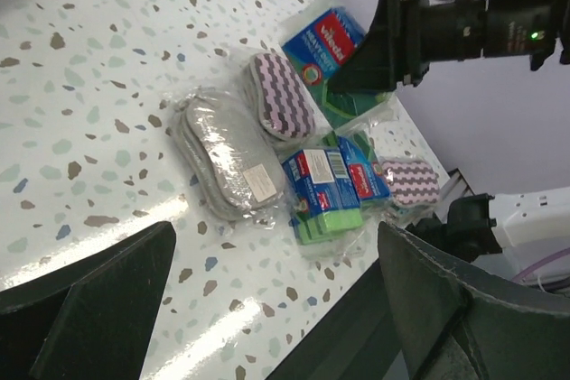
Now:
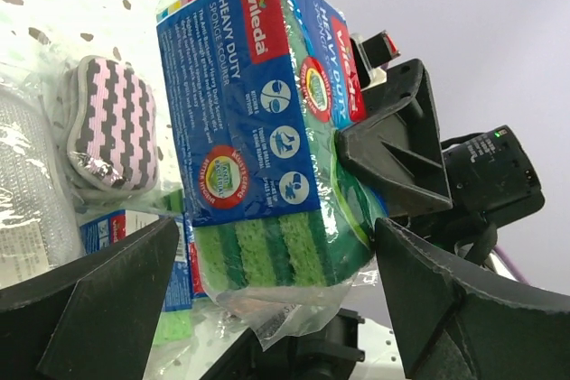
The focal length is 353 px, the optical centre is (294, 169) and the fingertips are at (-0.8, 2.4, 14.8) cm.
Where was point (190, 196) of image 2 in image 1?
[339, 135]
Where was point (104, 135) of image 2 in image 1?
[277, 105]
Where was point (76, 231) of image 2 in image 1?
[281, 168]
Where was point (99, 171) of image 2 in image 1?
[281, 129]
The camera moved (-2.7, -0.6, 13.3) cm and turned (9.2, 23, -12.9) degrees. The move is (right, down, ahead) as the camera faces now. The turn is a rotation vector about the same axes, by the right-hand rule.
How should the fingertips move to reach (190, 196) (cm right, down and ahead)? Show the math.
Match in image 1: (339, 135)
Lens distortion: small
Corrected for the turn = (339, 135) rotated by (-9.2, -23, 12.9) degrees = (196, 187)
Disparity in y = 187 − 196 = -9 px, too small to triangulate
Depth ≈ 14.6 cm
Right of the camera = (x − centre x) × depth / focal length = (190 − 294) × 14.6 / 353 = -4.3 cm
Down from the camera = (y − centre y) × depth / focal length = (196 − 169) × 14.6 / 353 = 1.1 cm
Offset = (right, down, depth) − fingertips = (-4.3, 1.1, 14.6) − (-0.8, 2.4, 14.8) = (-3.5, -1.3, -0.2) cm
Would closing now pinch that exact spot? maybe
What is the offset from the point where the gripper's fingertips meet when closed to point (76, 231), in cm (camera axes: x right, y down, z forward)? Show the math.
Match in image 1: (281, 168)
Lens distortion: too large to triangulate
Depth ≈ 26.8 cm
Right of the camera = (x − centre x) × depth / focal length = (76 − 294) × 26.8 / 353 = -16.6 cm
Down from the camera = (y − centre y) × depth / focal length = (231 − 169) × 26.8 / 353 = 4.7 cm
Offset = (right, down, depth) − fingertips = (-16.6, 4.7, 26.8) − (-0.8, 2.4, 14.8) = (-15.8, 2.3, 12.0) cm
Would closing now pinch that exact spot? no
